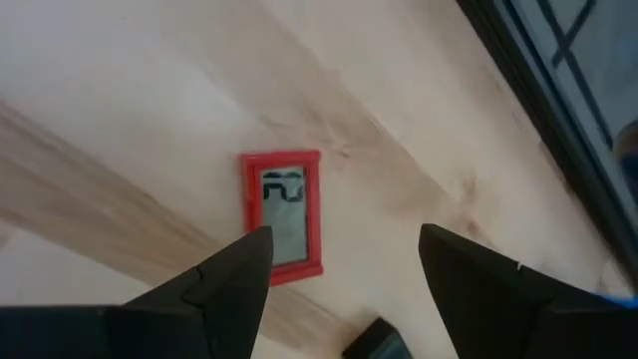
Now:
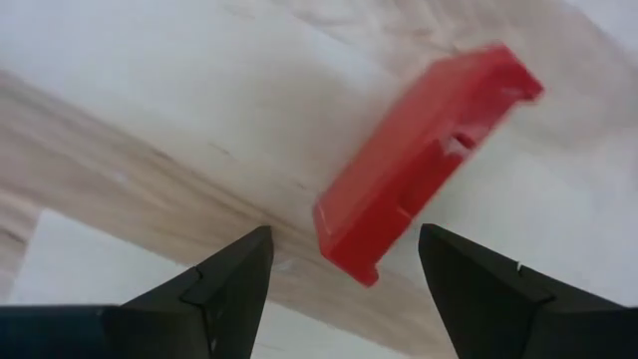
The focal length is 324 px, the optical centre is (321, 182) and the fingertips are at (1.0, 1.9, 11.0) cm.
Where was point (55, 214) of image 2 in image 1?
[29, 234]
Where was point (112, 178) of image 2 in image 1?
[99, 210]
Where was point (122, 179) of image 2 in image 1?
[108, 211]
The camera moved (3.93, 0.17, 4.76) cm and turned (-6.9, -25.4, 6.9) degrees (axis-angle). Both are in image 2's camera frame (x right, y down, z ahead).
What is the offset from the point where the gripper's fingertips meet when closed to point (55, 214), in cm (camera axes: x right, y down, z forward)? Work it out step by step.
Match in image 1: (29, 234)
Lens distortion: small
With the camera's turn undone = (29, 234) rotated by (6.9, 25.4, -6.9) degrees = (230, 206)
Shift in x = 230 - 55 = 175 px
Pixels from centre = 230 - 321 = -91 px
Depth = (focal length * move right - pixels from centre * move ahead) / shift = (324 * 3.93 - (-91) * 4.76) / 175 = (1273.32 - (-433.16)) / 175 = 1706.48 / 175 = 9.8 cm
Right of the camera = (x - centre x) * depth / focal length = (55 - 321) * 9.8 / 324 = -8.0 cm
Down from the camera = (y - centre y) * depth / focal length = (214 - 182) * 9.8 / 324 = 1.0 cm
Offset = (right, down, depth) - fingertips = (-8.0, 1.0, 9.8) - (1.0, 1.9, 11.0) = (-9.0, -0.9, -1.2) cm
Would closing now pinch that exact spot? no
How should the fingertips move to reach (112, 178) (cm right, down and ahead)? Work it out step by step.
Match in image 1: (99, 210)
Lens distortion: small
With the camera's turn undone = (99, 210) rotated by (6.9, 25.4, -6.9) degrees = (272, 183)
Shift in x = 272 - 112 = 160 px
Pixels from centre = 272 - 321 = -49 px
Depth = (focal length * move right - pixels from centre * move ahead) / shift = (324 * 3.93 - (-49) * 4.76) / 160 = (1273.32 - (-233.24)) / 160 = 1506.56 / 160 = 9.4 cm
Right of the camera = (x - centre x) * depth / focal length = (112 - 321) * 9.4 / 324 = -6.1 cm
Down from the camera = (y - centre y) * depth / focal length = (178 - 182) * 9.4 / 324 = -0.1 cm
Offset = (right, down, depth) - fingertips = (-6.1, -0.1, 9.4) - (1.0, 1.9, 11.0) = (-7.1, -2.0, -1.6) cm
Would closing now pinch that exact spot? no
